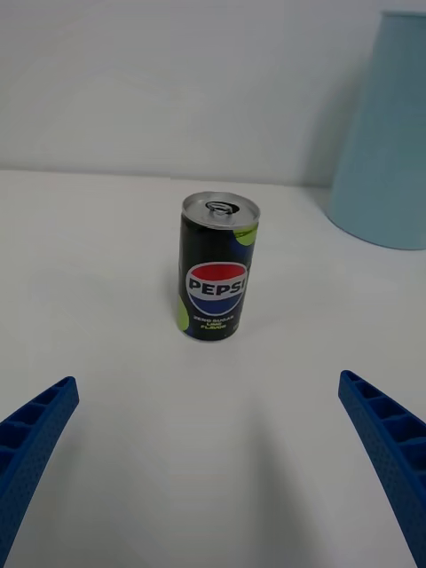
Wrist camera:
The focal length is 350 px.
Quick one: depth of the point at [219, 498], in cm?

18.1 centimeters

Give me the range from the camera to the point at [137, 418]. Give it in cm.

21.4 centimeters

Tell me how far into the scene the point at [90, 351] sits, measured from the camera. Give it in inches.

10.0 inches

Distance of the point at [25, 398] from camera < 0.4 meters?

yes

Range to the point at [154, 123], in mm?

488 millimeters

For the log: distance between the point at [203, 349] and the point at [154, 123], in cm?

36.2 centimeters

